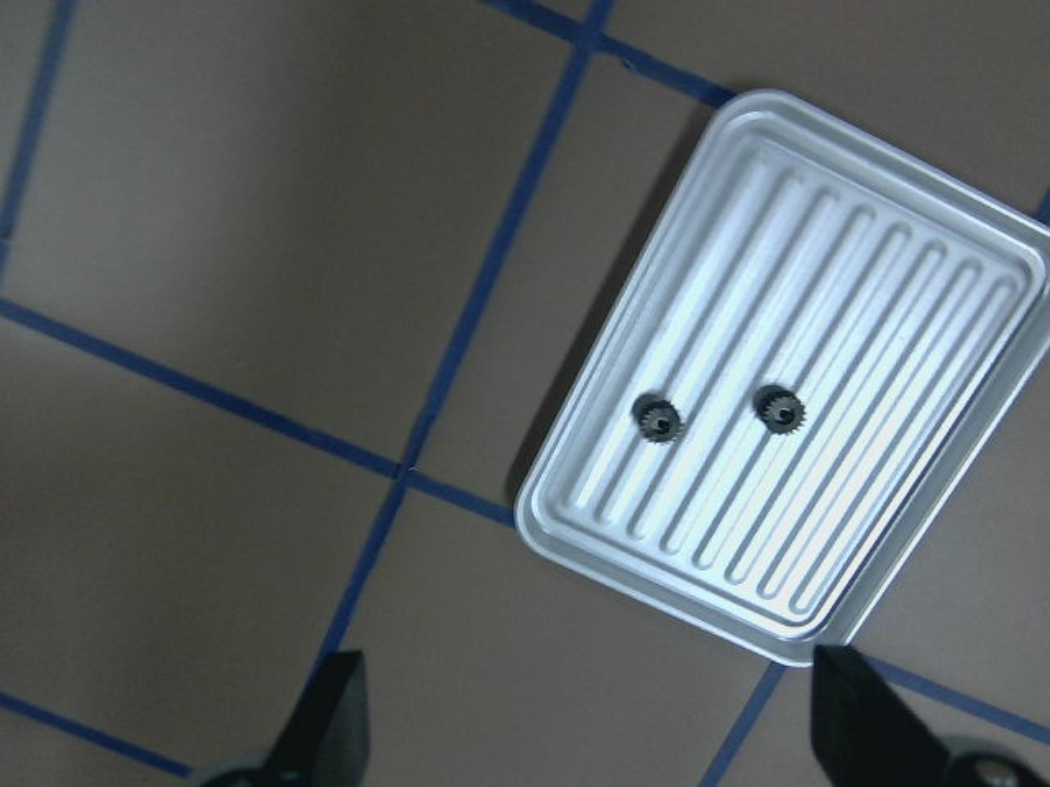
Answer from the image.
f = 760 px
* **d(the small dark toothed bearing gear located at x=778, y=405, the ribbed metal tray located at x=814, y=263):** 73 millimetres
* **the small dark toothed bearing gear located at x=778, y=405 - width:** 20 millimetres
